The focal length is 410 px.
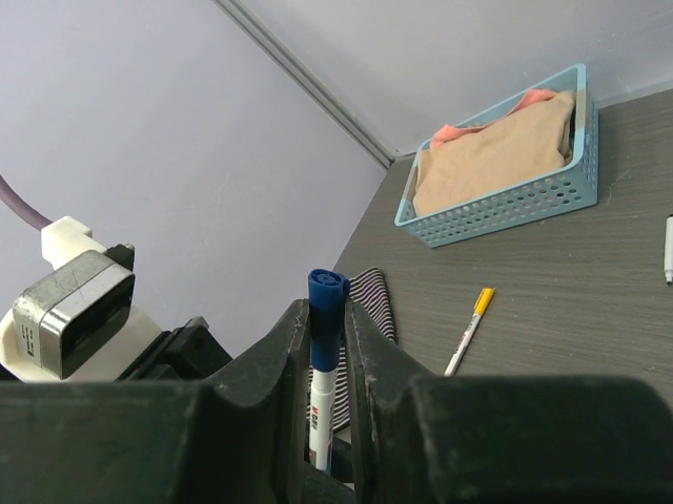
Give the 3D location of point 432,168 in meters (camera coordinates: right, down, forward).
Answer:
(0.180, -0.156, 0.729)

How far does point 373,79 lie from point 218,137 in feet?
1.137

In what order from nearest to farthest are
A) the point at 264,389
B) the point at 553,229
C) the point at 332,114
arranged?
1. the point at 264,389
2. the point at 553,229
3. the point at 332,114

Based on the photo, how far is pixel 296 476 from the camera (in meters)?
0.086

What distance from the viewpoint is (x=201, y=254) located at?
847mm

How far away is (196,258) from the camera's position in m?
0.843

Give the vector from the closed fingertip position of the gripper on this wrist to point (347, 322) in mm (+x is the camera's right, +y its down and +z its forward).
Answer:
(7, 1, -32)

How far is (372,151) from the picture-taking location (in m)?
1.046

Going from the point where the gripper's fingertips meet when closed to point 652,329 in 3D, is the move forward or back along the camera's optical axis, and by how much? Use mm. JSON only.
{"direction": "forward", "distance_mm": 246}

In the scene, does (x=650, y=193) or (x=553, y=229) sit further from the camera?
(x=553, y=229)

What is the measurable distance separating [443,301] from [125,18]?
767mm

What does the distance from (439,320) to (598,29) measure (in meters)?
0.458

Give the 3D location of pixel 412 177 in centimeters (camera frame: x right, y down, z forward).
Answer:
(14.6, -14.1, 73.9)

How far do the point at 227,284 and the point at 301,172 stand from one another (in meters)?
0.305

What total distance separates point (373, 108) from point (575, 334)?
672mm

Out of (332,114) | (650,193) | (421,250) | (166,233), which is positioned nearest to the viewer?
(650,193)

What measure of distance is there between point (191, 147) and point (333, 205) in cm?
35.0

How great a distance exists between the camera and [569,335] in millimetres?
452

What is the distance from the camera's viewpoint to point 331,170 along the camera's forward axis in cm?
99.9

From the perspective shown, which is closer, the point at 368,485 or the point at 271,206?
the point at 368,485

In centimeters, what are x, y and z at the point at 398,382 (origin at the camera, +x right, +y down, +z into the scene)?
(1.2, 2.3, 7.5)

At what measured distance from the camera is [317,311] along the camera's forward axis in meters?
0.141

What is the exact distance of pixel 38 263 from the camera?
2.281 feet

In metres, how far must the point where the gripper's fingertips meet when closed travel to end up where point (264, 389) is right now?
0.079

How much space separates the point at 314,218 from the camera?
980 millimetres

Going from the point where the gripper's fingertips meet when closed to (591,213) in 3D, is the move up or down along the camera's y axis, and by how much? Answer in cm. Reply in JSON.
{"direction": "up", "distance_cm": 7.3}
